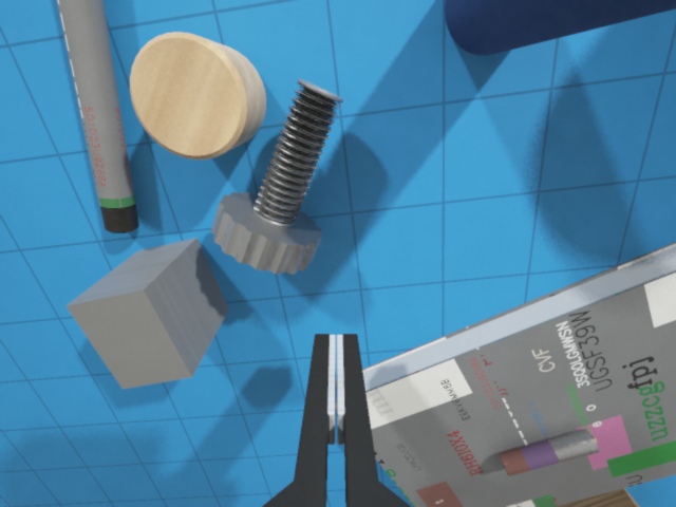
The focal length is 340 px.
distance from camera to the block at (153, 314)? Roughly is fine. around 0.12 m
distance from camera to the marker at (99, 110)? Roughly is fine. around 0.12 m
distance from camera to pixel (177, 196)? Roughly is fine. around 0.14 m
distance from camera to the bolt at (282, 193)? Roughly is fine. around 0.11 m
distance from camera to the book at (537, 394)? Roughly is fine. around 0.16 m
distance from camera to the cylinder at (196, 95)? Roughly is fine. around 0.10 m
